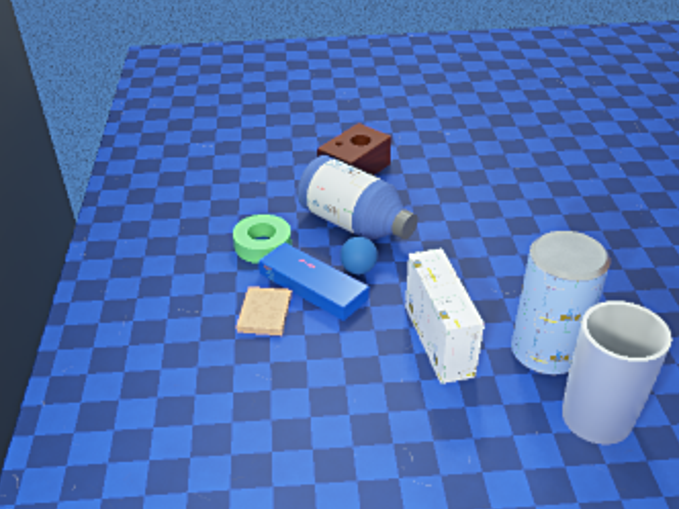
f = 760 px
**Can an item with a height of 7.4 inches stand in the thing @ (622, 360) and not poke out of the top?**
no

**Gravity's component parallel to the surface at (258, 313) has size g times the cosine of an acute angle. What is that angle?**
90 deg

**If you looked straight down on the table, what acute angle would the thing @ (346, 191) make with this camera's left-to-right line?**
40 deg

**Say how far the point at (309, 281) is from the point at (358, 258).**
2.2 inches

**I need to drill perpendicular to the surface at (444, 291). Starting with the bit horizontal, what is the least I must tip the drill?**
90 deg

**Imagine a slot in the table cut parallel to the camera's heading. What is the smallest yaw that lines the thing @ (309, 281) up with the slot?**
50 deg

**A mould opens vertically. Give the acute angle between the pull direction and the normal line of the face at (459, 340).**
90 deg

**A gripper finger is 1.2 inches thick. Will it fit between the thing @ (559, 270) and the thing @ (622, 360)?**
no

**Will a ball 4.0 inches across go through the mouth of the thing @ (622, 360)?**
no

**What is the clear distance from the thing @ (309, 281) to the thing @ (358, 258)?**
0.5 inches

